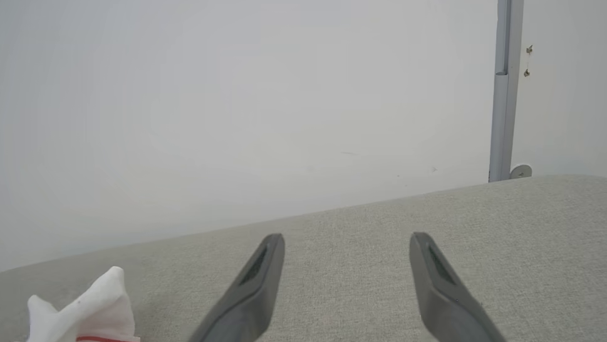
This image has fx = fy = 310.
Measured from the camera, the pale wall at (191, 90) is 20.9 inches away.
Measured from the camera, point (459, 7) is 17.9 inches away.
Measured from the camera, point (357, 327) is 10.0 inches away.
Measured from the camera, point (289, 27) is 19.1 inches away.
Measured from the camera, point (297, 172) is 22.9 inches away.
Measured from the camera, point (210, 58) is 20.0 inches away.
